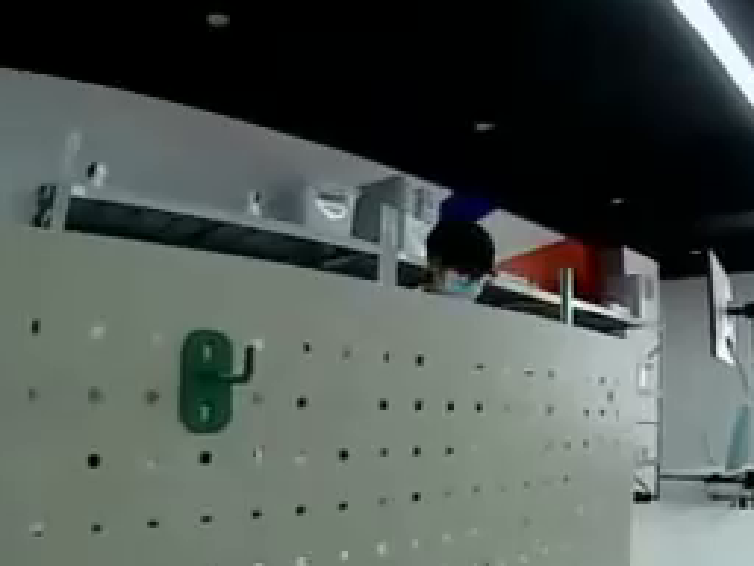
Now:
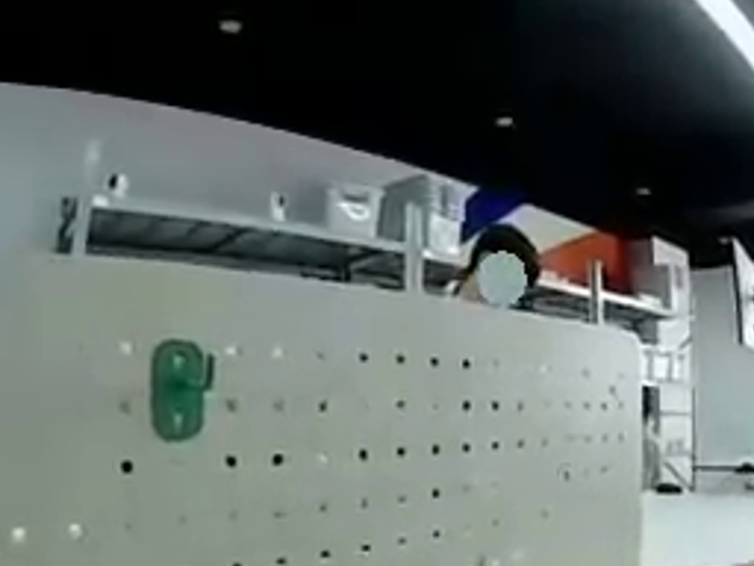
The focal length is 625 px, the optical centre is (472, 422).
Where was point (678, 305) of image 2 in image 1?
[647, 314]
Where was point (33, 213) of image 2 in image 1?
[10, 200]
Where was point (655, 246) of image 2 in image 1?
[625, 255]
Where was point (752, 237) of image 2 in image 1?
[724, 249]
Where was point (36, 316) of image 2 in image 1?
[61, 298]
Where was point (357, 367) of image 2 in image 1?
[378, 365]
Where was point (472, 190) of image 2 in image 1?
[447, 193]
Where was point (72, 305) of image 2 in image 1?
[99, 288]
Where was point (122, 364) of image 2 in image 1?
[148, 352]
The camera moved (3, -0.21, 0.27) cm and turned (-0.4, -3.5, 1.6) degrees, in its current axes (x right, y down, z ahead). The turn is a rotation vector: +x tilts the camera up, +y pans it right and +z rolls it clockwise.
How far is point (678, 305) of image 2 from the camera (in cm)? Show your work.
Same point in image 1: (647, 314)
Lens distortion: too large to triangulate
Estimated depth ≈ 464.2 cm
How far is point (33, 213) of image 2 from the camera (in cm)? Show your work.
Same point in image 1: (10, 200)
Lens distortion: too large to triangulate
Estimated depth ≈ 201.6 cm
